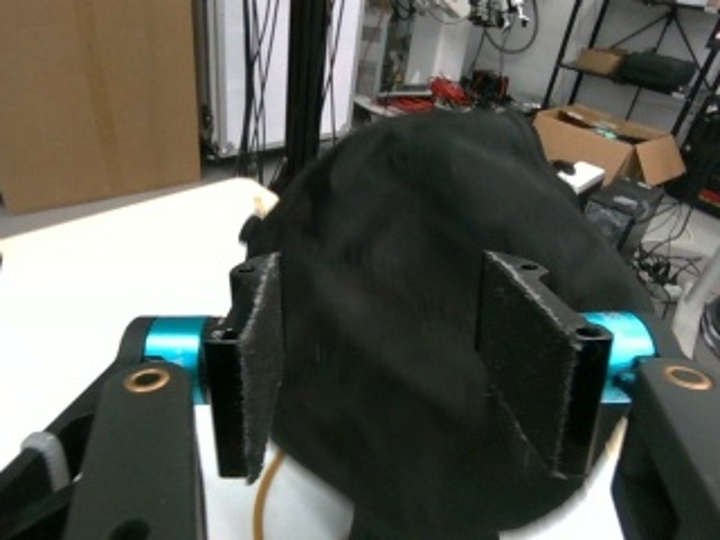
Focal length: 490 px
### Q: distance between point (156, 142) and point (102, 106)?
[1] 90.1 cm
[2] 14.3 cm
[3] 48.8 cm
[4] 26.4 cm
[4] 26.4 cm

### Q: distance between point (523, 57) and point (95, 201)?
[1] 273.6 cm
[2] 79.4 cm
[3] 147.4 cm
[1] 273.6 cm

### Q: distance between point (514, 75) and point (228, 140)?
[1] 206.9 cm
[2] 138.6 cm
[1] 206.9 cm

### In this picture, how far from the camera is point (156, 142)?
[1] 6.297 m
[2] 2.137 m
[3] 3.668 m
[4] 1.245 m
[2] 2.137 m

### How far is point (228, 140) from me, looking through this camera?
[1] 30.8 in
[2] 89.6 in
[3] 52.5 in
[2] 89.6 in

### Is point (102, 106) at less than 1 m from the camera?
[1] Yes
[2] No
[2] No

